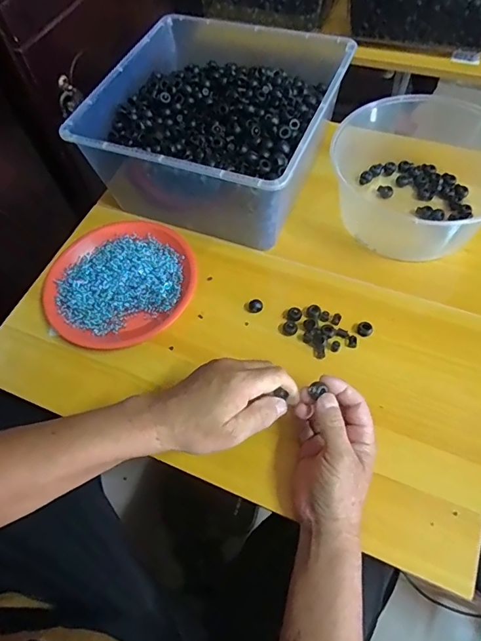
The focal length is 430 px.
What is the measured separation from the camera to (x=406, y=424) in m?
0.47

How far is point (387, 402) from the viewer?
47.9cm

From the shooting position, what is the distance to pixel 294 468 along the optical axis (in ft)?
1.46

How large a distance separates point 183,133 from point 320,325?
34.2 cm

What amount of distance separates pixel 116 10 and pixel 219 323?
557mm

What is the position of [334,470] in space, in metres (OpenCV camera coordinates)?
(0.080, 0.128, 0.366)

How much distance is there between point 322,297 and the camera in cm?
54.2

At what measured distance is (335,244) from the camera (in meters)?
0.60

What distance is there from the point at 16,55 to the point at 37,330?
38.4cm

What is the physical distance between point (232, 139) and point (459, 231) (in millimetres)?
321

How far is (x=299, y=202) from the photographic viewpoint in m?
0.62

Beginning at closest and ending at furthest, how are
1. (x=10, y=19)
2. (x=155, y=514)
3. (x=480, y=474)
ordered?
(x=480, y=474)
(x=10, y=19)
(x=155, y=514)

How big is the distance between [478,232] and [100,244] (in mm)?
505

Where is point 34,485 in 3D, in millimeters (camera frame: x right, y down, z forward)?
(-167, 134, 349)

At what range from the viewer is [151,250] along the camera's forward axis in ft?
1.89

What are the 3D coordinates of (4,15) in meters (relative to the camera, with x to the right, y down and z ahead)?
(-0.306, -0.396, 0.560)

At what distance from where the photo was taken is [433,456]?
1.466 ft

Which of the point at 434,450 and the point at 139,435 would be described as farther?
the point at 434,450

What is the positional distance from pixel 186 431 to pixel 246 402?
0.188 feet

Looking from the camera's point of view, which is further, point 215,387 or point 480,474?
point 480,474

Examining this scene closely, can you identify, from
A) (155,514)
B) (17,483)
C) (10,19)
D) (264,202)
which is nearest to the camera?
(17,483)

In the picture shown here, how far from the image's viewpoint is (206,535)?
0.86 meters

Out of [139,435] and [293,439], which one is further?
[293,439]
